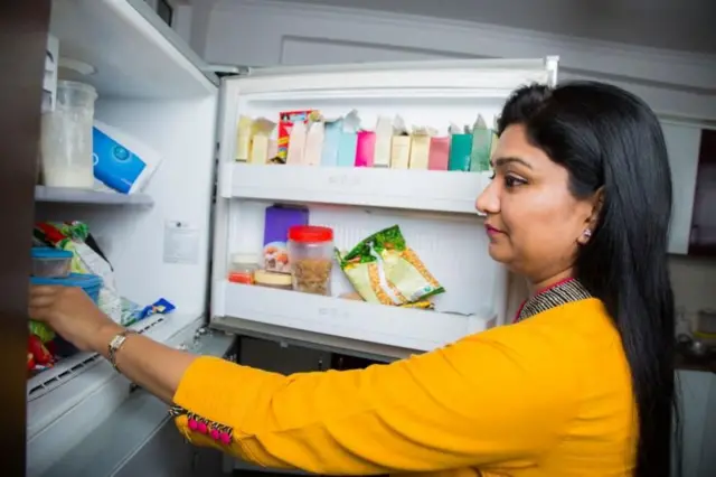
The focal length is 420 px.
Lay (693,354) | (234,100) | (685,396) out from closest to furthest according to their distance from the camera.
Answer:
(234,100), (685,396), (693,354)

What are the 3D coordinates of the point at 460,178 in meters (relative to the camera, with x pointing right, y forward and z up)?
(0.23, 0.95, 0.13)

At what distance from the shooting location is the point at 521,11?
5.77 ft

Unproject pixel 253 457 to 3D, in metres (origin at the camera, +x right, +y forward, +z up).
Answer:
(-0.14, 0.56, -0.29)

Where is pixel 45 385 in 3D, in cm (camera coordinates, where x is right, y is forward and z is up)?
(-50, 68, -24)

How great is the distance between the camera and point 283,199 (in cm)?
108

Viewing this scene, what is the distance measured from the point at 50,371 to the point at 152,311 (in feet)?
1.45

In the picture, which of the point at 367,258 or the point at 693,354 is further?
the point at 693,354

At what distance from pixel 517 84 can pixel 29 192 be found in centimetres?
89

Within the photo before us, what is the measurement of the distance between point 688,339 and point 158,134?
8.46ft

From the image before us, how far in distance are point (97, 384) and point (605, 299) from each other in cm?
84

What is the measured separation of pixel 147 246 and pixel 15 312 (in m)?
0.88

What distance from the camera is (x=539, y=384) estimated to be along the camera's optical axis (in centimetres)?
51

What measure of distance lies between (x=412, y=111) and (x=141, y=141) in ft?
2.51

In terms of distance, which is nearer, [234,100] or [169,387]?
[169,387]

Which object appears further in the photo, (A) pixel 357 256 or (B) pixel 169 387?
(A) pixel 357 256

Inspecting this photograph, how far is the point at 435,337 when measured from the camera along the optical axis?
0.98 m

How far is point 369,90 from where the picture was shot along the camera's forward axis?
41.4 inches

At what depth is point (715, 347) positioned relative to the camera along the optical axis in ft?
6.91

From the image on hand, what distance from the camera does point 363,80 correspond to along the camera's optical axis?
3.41ft

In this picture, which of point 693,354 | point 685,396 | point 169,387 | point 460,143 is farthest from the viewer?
point 693,354

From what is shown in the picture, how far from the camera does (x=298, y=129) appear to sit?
110cm

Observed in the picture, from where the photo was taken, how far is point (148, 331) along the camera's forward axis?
1018 millimetres
